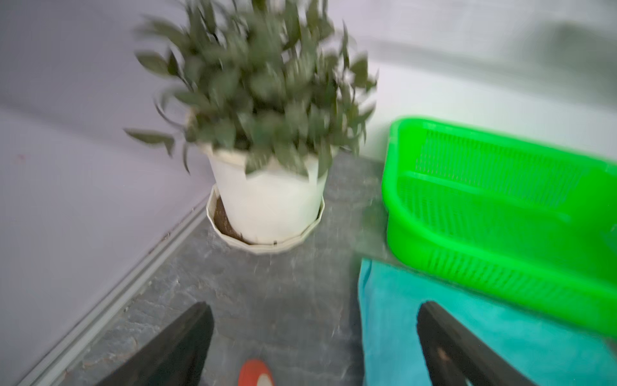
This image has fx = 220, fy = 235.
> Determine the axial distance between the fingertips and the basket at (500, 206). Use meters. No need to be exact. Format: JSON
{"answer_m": 0.26}
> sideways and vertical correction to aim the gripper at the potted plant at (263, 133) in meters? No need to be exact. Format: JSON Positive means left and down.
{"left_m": 0.03, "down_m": -0.06}
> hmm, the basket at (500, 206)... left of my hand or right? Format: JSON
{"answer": "right"}
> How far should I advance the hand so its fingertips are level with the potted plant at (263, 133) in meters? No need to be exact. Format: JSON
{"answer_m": 0.08}
